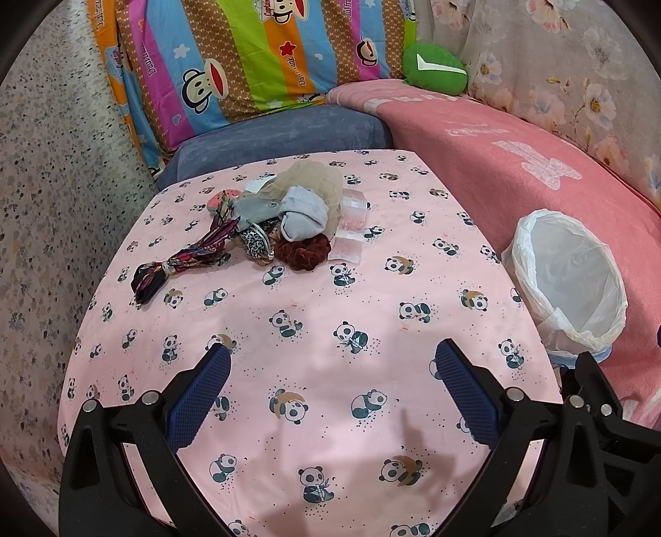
In this image, the depth of pixel (267, 233) is roughly 30.6 cm.
The distance from the camera to pixel (351, 164) exceeds that to pixel (322, 222) by 19.5 cm.
The depth of the bench near (313, 330) is 25.8 cm.
Given pixel (429, 148) and pixel (470, 240), the farther one from the lens is pixel (429, 148).
